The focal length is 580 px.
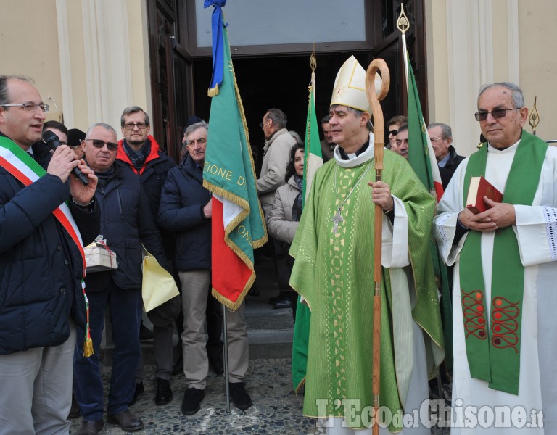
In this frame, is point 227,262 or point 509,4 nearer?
point 227,262

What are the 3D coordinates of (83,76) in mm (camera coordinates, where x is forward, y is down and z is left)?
(5582, -1354, 1869)

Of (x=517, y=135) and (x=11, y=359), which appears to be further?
(x=517, y=135)

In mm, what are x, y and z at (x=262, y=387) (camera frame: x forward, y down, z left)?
(4461, 1305, 125)

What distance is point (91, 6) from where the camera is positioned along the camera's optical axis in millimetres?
5492

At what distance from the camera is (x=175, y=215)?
13.3 ft

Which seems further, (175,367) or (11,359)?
(175,367)

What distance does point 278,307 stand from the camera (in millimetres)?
5770

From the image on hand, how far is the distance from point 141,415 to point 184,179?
1669 millimetres

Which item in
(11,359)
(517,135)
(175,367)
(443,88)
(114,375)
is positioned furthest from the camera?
(443,88)

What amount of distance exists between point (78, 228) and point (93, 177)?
29 cm

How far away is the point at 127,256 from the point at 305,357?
1407 millimetres

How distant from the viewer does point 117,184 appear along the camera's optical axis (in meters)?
3.89

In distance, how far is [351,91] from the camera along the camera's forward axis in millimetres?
3158

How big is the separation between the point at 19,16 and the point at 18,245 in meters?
4.01

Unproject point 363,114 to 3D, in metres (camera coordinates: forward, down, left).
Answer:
(3.18, -0.56, -0.47)

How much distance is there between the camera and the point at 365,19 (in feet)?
23.8

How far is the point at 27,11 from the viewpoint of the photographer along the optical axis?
18.4 ft

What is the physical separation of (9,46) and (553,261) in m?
5.17

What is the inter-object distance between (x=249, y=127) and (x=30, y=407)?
34.7 feet

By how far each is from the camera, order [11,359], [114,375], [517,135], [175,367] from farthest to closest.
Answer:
[175,367], [114,375], [517,135], [11,359]

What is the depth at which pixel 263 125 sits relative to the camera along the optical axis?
5871 mm

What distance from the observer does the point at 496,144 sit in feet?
9.79
